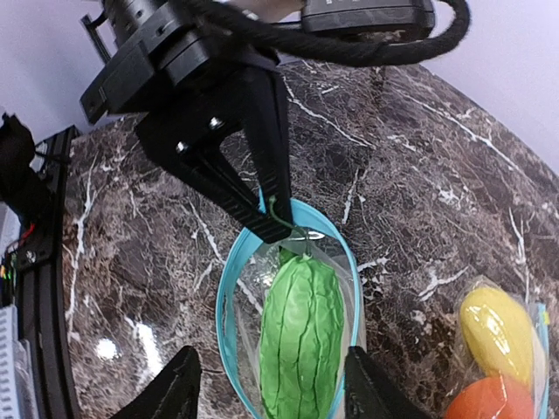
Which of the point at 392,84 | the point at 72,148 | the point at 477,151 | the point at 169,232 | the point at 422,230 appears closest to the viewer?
the point at 422,230

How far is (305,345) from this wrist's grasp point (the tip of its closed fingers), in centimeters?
3.0

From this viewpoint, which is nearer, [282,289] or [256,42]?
[256,42]

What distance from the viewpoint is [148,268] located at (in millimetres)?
292

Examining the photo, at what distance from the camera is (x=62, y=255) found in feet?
1.006

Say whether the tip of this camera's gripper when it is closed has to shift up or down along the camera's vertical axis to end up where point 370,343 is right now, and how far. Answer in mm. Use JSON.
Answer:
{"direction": "down", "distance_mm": 63}

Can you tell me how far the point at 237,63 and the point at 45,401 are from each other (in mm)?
341

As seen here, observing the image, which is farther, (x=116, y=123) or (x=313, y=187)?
(x=116, y=123)

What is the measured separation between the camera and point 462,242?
11.05 inches

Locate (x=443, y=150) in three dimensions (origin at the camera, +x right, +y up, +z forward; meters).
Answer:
(0.241, 0.084, 0.367)

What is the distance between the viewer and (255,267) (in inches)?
6.17

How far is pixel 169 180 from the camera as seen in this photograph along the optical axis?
36.6 cm

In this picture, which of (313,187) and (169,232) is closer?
(169,232)

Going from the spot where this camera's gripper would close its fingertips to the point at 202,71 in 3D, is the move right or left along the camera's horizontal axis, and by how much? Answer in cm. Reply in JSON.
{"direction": "left", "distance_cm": 2.4}

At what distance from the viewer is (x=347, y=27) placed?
0.313 ft

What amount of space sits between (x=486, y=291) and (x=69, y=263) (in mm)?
432

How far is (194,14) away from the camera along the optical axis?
0.274 feet

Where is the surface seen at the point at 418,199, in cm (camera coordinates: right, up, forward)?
(17.2, 1.3, 32.0)

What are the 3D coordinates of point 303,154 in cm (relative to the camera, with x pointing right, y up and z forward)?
(4.1, 7.1, 37.6)

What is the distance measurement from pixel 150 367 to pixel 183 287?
0.085 m

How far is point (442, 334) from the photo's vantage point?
227mm

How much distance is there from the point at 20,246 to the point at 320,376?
0.408 metres

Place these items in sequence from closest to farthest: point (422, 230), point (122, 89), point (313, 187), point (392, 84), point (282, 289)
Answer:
point (122, 89) < point (282, 289) < point (422, 230) < point (313, 187) < point (392, 84)

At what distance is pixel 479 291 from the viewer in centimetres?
20.2

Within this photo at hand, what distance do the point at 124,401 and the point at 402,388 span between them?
0.794ft

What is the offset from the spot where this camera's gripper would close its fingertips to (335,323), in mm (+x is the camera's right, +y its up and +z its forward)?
(28, 2, 30)

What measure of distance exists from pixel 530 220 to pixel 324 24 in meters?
0.377
